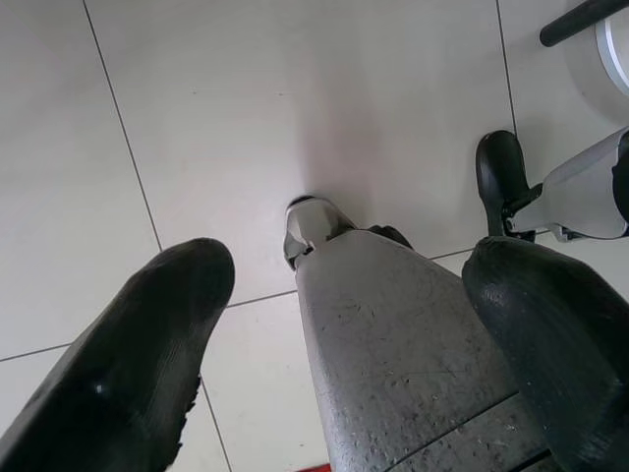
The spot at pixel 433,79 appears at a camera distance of 59 centimetres.
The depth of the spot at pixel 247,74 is 58 centimetres.
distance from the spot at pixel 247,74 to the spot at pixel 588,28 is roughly 52 centimetres
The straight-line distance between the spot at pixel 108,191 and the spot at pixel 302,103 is 32 centimetres.
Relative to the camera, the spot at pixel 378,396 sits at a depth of 11 centimetres.
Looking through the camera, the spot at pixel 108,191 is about 60 centimetres away.
